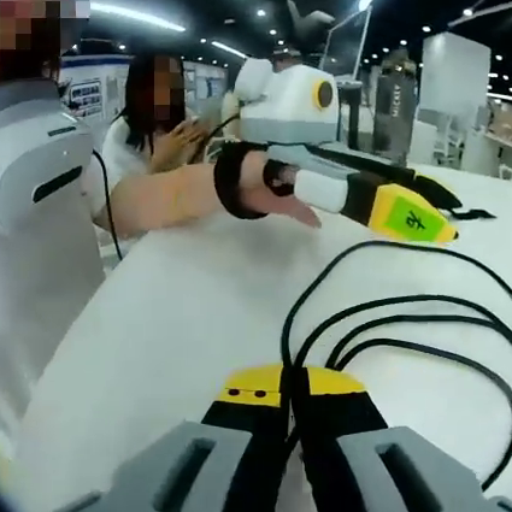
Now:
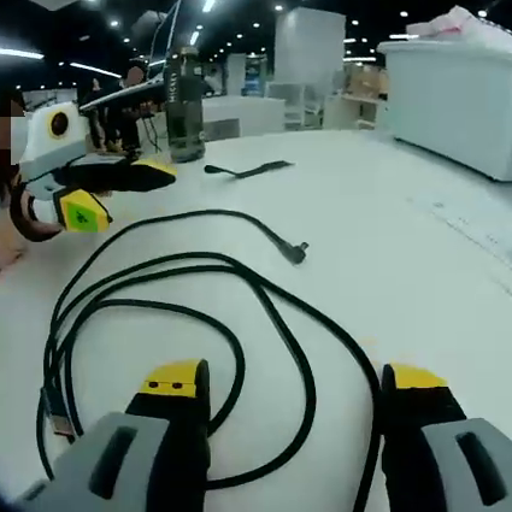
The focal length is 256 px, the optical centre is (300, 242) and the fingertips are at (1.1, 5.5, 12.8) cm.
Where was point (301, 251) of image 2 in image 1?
out of view
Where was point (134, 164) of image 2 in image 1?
[419, 175]
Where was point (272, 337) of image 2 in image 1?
out of view
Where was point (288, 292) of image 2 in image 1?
out of view
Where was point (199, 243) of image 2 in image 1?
[457, 289]
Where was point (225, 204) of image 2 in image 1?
[460, 247]
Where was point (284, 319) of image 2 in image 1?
out of view
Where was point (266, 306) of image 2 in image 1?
out of view
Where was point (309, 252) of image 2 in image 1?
out of view
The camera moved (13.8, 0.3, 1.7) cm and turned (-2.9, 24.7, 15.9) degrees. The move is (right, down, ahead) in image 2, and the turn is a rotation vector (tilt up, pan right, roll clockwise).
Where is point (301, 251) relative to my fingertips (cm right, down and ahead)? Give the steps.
In image 1: out of view, so can't triangulate
Depth by eye ≈ 20.1 cm
Right of the camera = (x - centre x) · depth / focal length = (301 - 300) · 20.1 / 256 = 0.1 cm
Down from the camera = (y - centre y) · depth / focal length = (251 - 242) · 20.1 / 256 = 0.7 cm
Offset = (right, down, depth) - fingertips = (0.1, 0.7, 20.1) - (1.1, 5.5, 12.8) = (-1.0, -4.8, 7.3) cm
Between the fingers? no
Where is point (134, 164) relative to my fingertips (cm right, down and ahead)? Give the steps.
In image 1: (419, 175)
Lens distortion: too large to triangulate
Depth by eye ≈ 18.6 cm
Right of the camera ≈ -14.9 cm
Down from the camera ≈ -7.0 cm
Offset = (right, down, depth) - fingertips = (-14.9, -7.0, 18.6) - (1.1, 5.5, 12.8) = (-16.0, -12.5, 5.8) cm
Between the fingers? no
